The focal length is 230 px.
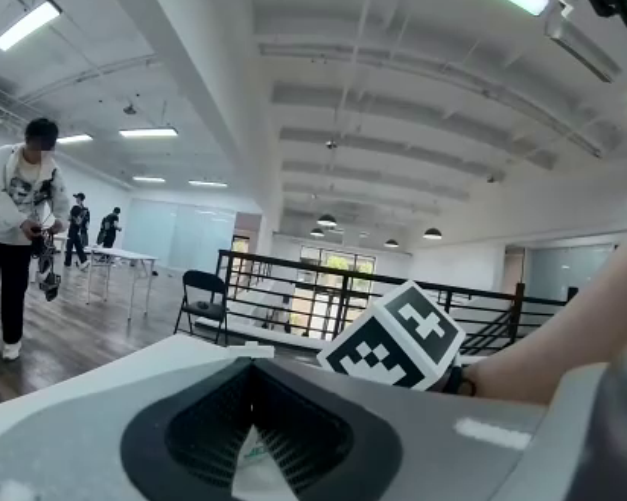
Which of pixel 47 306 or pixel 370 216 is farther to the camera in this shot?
pixel 370 216

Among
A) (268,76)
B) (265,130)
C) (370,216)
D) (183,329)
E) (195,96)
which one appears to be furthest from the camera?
(370,216)

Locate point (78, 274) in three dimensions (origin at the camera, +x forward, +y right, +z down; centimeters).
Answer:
(280.2, -426.1, 49.7)

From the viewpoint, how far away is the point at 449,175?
210.85 inches

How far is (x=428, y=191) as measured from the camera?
232.09 inches

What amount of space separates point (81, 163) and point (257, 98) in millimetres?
4660

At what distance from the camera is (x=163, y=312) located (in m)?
2.592

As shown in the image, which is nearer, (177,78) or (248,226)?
(177,78)

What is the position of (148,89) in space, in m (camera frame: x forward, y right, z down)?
(2.668, -2.567, -2.776)

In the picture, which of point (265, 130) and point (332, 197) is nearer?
point (265, 130)

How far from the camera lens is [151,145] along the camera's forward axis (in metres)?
4.226

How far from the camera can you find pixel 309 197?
18.667 feet

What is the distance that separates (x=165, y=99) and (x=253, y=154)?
2.176 meters

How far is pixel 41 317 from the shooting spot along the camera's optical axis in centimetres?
120.4

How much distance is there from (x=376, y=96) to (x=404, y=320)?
12.965 feet

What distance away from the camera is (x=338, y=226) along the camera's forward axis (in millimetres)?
5953

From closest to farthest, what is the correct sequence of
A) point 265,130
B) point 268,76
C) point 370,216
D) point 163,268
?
point 268,76
point 265,130
point 163,268
point 370,216

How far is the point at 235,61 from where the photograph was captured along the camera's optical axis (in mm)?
1638

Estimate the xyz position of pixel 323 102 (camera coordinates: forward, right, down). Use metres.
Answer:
(3.222, 0.249, -2.234)

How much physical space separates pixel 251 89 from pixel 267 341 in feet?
9.752

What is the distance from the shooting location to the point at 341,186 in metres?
5.847

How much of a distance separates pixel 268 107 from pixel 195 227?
3.203m

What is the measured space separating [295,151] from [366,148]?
5.292ft
